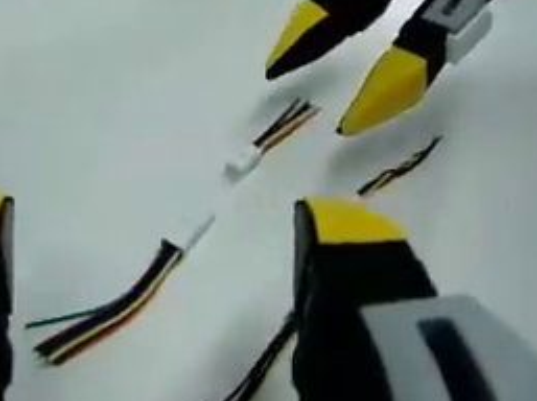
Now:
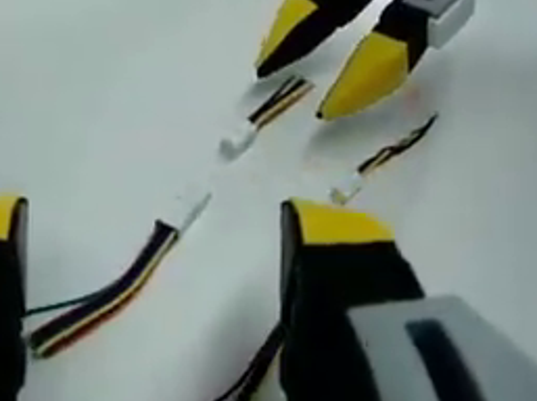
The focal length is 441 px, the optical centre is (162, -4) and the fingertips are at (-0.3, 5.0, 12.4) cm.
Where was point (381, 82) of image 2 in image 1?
[400, 97]
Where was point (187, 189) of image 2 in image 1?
[191, 211]
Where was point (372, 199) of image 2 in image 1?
[382, 207]
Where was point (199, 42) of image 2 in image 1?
[209, 64]
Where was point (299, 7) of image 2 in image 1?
[311, 14]
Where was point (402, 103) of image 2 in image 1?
[417, 120]
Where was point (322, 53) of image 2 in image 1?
[334, 61]
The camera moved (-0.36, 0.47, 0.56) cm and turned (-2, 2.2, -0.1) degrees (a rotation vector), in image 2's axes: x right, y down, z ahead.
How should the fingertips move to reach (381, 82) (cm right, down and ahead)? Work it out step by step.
In image 1: (400, 97)
Lens distortion: too large to triangulate
Depth ~ 18.8 cm
Right of the camera ~ 10.4 cm
Down from the camera ~ 4.1 cm
Offset = (right, down, depth) - fingertips = (10.4, 4.1, 18.8) - (-0.3, 5.0, 12.4) = (10.7, -0.9, 6.4) cm
Is that point where the fingertips would close? no
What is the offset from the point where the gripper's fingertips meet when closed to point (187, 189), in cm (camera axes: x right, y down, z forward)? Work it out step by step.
In image 1: (191, 211)
Lens distortion: too large to triangulate
Depth ~ 16.9 cm
Right of the camera ~ 1.0 cm
Down from the camera ~ 7.9 cm
Offset = (right, down, depth) - fingertips = (1.0, 7.9, 16.9) - (-0.3, 5.0, 12.4) = (1.3, 2.9, 4.5) cm
Is that point where the fingertips would close? no
